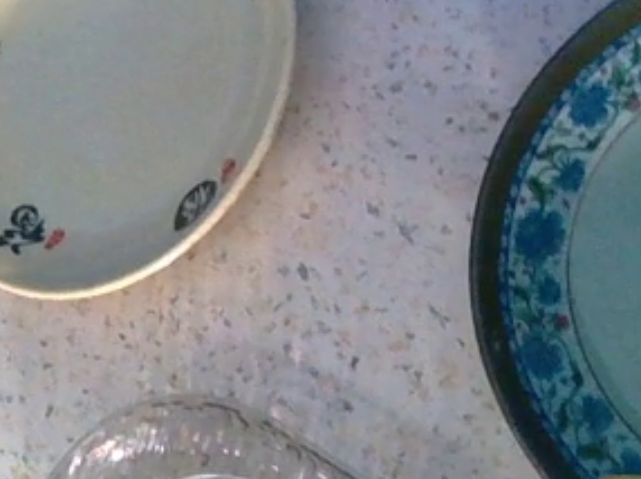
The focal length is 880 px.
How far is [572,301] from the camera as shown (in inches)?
8.54

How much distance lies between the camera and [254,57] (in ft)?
0.843

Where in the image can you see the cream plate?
[104, 66]

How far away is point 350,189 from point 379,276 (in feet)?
0.086

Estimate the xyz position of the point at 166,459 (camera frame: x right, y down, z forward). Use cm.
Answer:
(-4.4, 6.2, 24.8)

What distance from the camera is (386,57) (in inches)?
9.87

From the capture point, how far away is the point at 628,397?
20.9 cm

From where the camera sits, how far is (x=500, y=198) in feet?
0.709

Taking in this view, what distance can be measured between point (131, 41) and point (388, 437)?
151 millimetres

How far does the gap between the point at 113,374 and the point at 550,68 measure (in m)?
0.155

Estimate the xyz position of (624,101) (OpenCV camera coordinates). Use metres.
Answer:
(0.073, -0.033, 0.218)

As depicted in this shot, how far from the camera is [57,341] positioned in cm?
27.8

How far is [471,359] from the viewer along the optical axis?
0.751ft

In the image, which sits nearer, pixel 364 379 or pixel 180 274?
pixel 364 379

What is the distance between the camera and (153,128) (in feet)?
0.901

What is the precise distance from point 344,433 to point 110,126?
4.87 inches

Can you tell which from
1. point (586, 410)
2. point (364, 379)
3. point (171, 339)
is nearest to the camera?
point (586, 410)

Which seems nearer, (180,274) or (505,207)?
(505,207)
